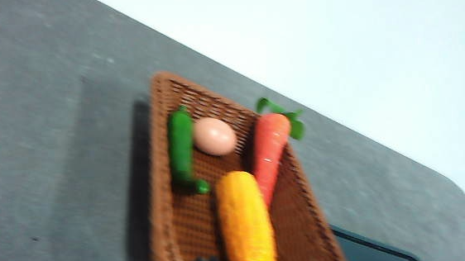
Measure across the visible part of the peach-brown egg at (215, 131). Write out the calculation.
Physical span ~ 4.5 cm
Edges: (215, 118), (215, 155)
Span in pixels = 155 - 118 = 37 px
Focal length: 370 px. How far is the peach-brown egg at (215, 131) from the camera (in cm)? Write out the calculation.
Distance from the camera = focal length * physical span / span in pixels = 370 * 4.5 / 37 = 45.0 cm
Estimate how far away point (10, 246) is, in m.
0.269
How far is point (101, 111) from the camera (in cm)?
44.2
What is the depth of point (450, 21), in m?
0.788
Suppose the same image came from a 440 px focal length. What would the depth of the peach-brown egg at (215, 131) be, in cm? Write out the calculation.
Distance from the camera = focal length * physical span / span in pixels = 440 * 4.5 / 37 = 53.5 cm
